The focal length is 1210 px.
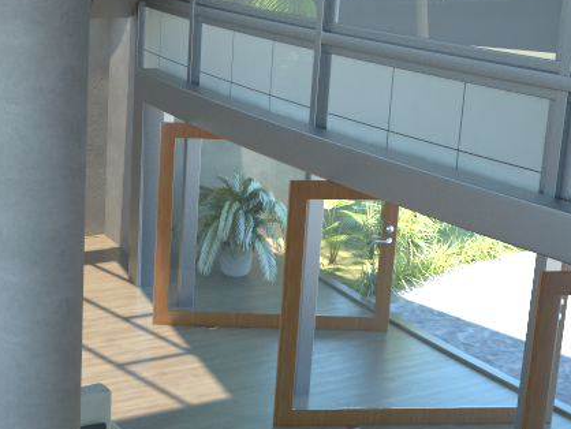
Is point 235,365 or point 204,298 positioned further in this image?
point 204,298

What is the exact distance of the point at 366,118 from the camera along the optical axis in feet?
29.9

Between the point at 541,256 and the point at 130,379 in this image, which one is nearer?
the point at 541,256

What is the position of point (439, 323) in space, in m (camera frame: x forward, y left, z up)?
(9.60, -1.19, -0.85)

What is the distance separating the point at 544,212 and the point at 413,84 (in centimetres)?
170

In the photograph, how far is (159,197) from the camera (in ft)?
37.2

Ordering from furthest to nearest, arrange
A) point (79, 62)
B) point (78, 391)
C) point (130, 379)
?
point (130, 379) → point (78, 391) → point (79, 62)

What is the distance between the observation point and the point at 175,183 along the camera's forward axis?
11.3 metres

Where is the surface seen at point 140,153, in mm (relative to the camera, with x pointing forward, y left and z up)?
(12449, 1502, 629)

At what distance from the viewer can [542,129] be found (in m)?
7.68

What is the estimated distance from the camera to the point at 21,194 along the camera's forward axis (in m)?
4.57

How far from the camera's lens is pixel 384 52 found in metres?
8.79

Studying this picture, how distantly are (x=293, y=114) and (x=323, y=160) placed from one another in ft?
3.27

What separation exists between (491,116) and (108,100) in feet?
23.5

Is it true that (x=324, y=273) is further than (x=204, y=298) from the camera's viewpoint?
No

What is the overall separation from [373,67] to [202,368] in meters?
3.22

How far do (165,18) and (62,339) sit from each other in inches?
317

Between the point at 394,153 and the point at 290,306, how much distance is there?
1.48 metres

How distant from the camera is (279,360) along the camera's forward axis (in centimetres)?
938

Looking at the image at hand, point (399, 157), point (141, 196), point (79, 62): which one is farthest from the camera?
point (141, 196)

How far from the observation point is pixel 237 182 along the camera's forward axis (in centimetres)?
1140

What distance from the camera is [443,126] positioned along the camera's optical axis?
8420mm

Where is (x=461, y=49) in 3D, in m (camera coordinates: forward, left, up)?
(8.20, -1.15, 1.09)
